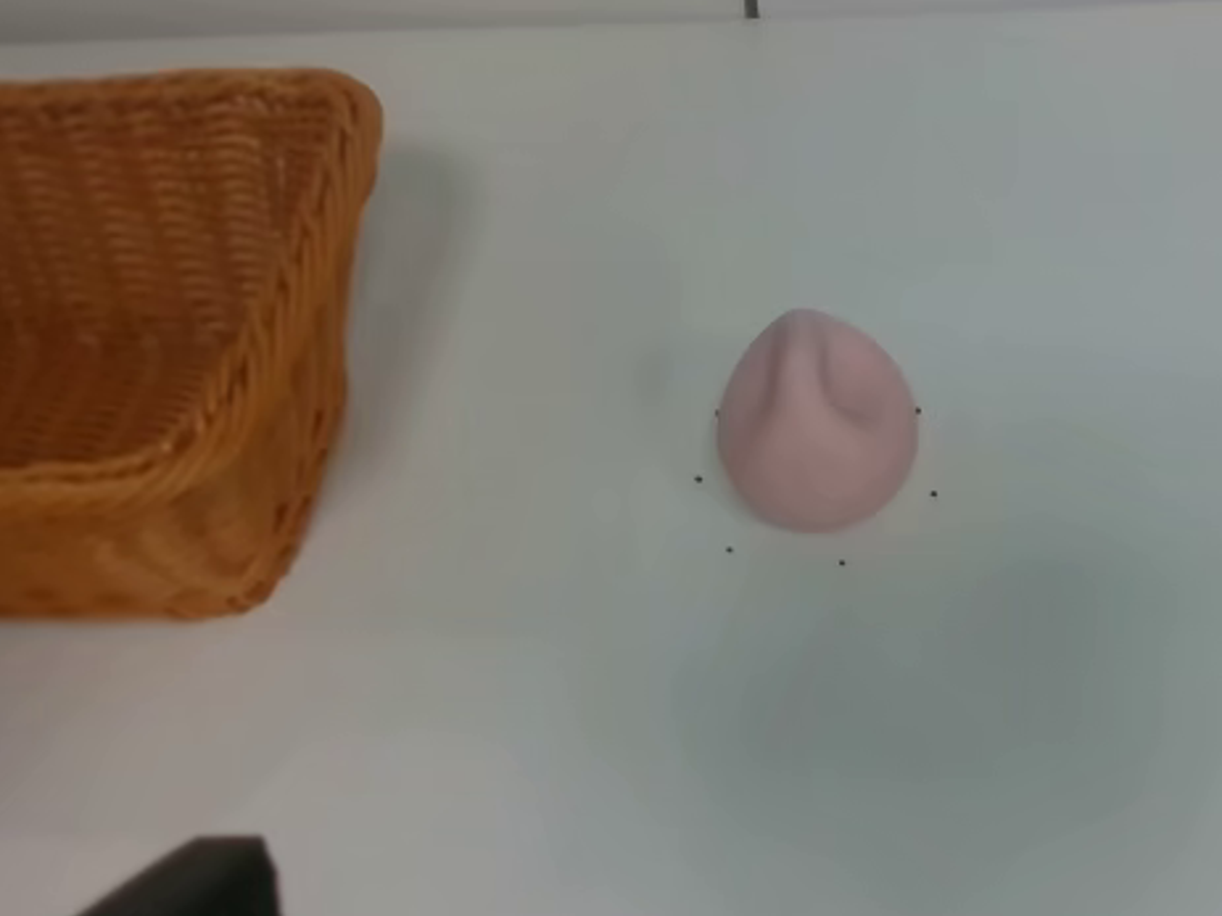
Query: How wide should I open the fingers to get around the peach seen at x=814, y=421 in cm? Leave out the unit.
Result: 6.3
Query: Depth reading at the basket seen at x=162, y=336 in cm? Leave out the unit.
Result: 56.9
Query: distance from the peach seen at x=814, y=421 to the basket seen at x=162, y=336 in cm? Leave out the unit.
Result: 25.1
